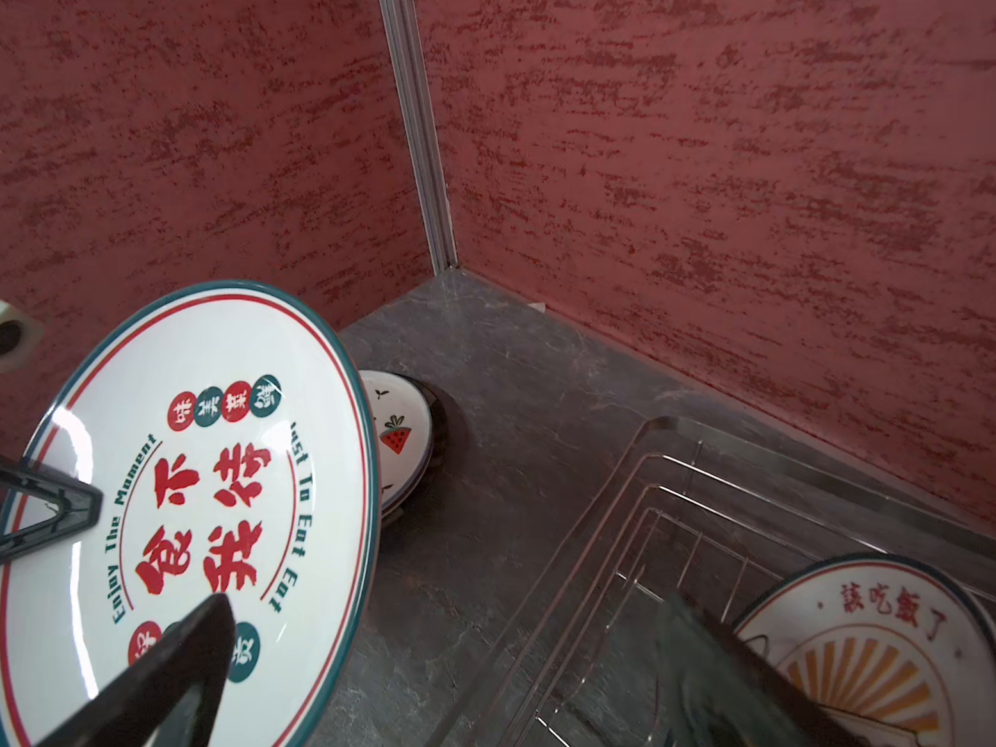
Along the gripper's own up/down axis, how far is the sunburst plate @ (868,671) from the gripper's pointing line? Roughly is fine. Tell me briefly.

Just 0.11 meters down.

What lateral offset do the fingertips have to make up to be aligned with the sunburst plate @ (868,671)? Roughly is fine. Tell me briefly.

0.19 meters to the right, more or less.

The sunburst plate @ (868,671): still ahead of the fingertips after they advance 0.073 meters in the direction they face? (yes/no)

No.

